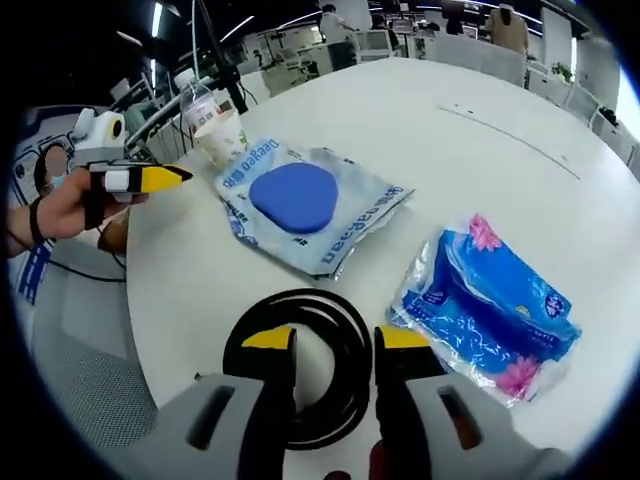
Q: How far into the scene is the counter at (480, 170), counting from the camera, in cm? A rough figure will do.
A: Its depth is about 19cm.
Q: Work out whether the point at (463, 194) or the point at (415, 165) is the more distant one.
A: The point at (415, 165) is further away.
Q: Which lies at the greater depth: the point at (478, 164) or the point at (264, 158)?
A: The point at (264, 158) is farther.
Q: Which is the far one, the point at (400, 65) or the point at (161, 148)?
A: The point at (161, 148) is deeper.
